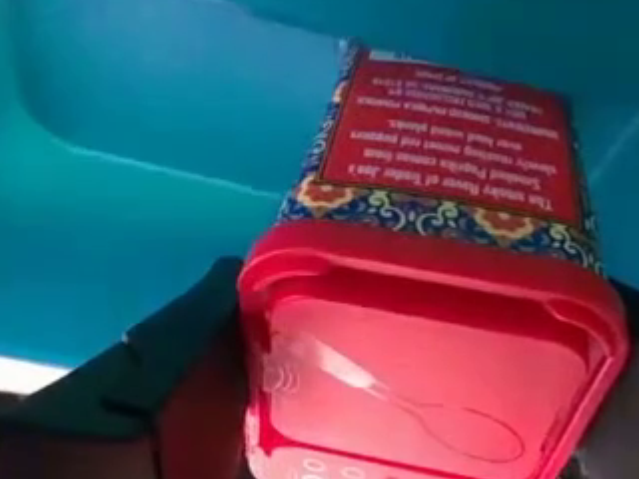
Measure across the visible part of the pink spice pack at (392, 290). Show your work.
Actual span ≈ 4.6 cm
Opposite edges: (252, 252), (628, 354)
Span in pixels = √((628 - 252)² + (354 - 252)²) = 390 px
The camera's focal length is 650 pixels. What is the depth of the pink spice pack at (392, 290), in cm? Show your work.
Distance = focal length × actual span / span in pixels = 650 × 4.6 / 390 = 7.7 cm
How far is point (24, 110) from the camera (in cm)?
19.9
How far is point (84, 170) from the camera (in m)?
0.208
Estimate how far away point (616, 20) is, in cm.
11.2
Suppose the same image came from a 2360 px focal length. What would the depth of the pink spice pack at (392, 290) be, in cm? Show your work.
Distance = focal length × actual span / span in pixels = 2360 × 4.6 / 390 = 27.8 cm
